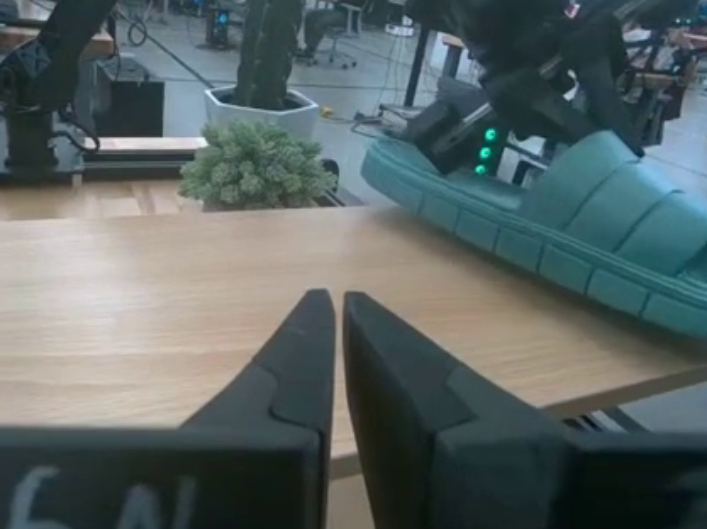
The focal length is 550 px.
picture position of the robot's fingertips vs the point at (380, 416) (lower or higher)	Higher.
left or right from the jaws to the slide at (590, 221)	Right.
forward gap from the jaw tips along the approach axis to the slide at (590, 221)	6.8 in.
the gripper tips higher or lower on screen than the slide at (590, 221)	Lower.
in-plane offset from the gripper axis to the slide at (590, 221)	Right: 5.9 in and down: 1.5 in.
